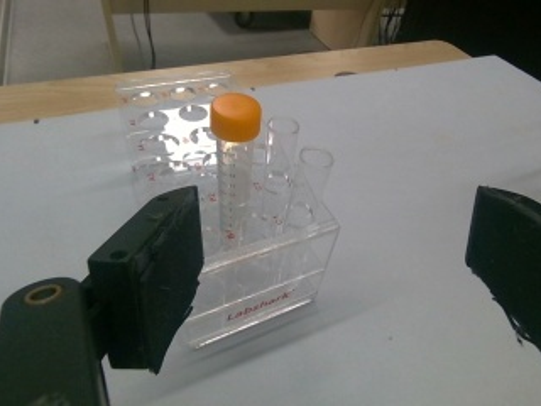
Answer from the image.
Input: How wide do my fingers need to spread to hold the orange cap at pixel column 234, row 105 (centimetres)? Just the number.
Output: 1.9
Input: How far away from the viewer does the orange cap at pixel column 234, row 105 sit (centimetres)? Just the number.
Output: 14.8
